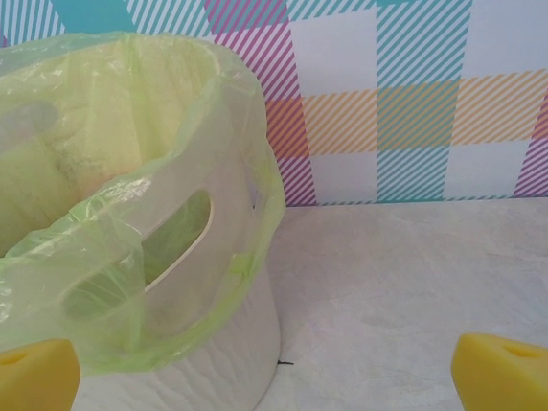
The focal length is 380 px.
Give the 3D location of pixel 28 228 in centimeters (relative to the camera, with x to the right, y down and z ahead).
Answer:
(-23.7, 2.2, 35.0)

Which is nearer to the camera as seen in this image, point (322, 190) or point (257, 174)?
point (257, 174)

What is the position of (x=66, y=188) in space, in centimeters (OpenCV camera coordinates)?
(-21.2, -1.8, 37.5)

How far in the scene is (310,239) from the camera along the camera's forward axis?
51.0cm

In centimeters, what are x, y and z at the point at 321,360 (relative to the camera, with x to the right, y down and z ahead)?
(4.9, 16.2, 39.0)

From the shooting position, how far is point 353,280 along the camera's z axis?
0.453 meters

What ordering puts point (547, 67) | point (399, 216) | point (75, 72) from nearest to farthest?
1. point (75, 72)
2. point (547, 67)
3. point (399, 216)

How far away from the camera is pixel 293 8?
39.0 cm

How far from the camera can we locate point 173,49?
0.953 ft

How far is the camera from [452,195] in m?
0.527

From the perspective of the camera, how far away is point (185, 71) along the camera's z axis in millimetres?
299

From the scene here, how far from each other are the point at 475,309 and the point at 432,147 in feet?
0.657

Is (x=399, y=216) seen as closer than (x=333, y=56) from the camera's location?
No

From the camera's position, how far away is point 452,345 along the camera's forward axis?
37.8cm

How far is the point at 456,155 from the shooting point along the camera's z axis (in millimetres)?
485

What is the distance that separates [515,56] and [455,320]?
0.279 m

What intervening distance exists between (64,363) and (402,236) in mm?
456

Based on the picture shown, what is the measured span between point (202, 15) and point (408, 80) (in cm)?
23.8

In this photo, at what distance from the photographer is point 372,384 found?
0.364 m

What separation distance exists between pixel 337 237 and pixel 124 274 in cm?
37.8

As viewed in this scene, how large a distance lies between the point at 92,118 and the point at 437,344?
0.407 m

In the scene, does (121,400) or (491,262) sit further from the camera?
(491,262)

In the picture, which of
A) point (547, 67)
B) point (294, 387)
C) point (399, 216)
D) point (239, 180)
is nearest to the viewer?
point (239, 180)
